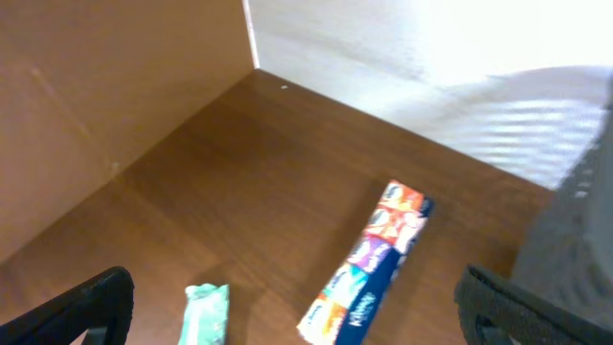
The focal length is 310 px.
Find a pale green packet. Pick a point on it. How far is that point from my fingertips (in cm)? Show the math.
Where the fingertips would meet: pixel (304, 283), depth ≈ 9.5 cm
Pale green packet: pixel (205, 319), depth ≈ 40.5 cm
Ahead = object depth - fingertip depth = 40.5 - 9.5 = 31.0 cm
Right of the fingertips ≈ -13.2 cm
Down from the fingertips ≈ 15.8 cm
Straight-line distance = √(ahead² + right² + down²) = √(31.0² + (-13.2)² + 15.8²) = 37.2 cm
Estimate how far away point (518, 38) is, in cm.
42.5
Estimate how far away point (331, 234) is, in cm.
51.4
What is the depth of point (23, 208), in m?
0.497
